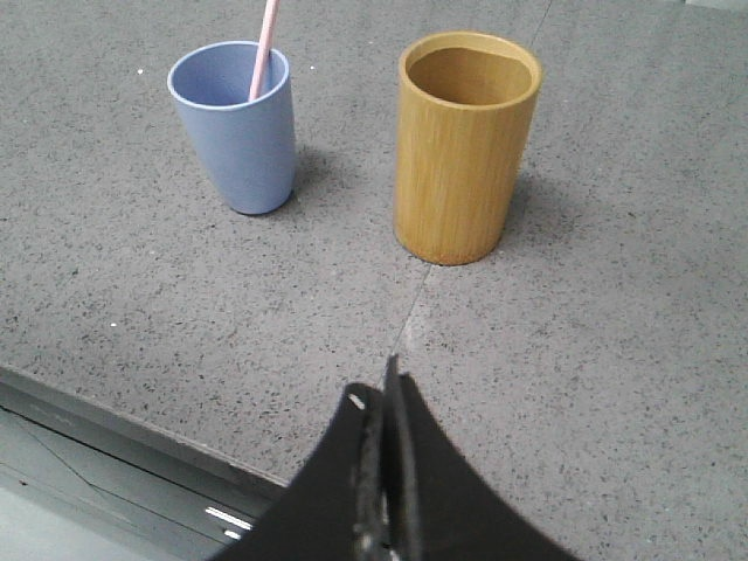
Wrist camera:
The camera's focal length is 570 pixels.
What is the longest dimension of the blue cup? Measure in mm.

Probably 118 mm.

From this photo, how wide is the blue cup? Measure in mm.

roughly 68 mm

